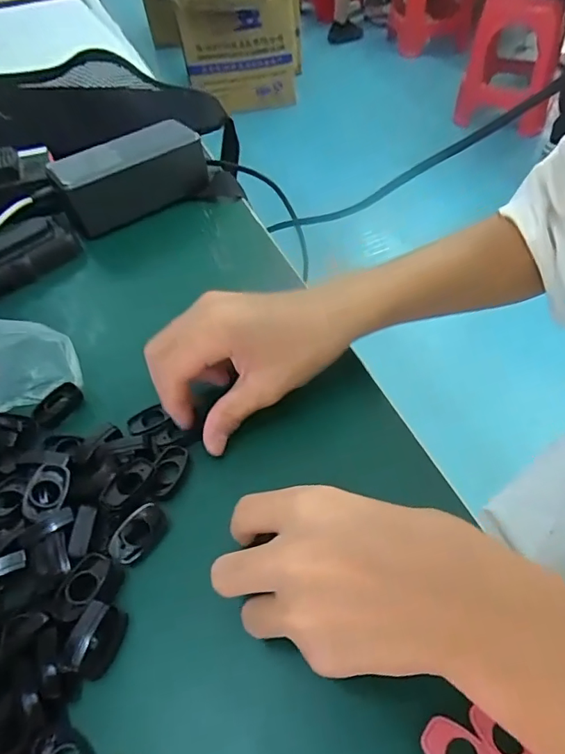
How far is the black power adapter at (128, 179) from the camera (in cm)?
43.0
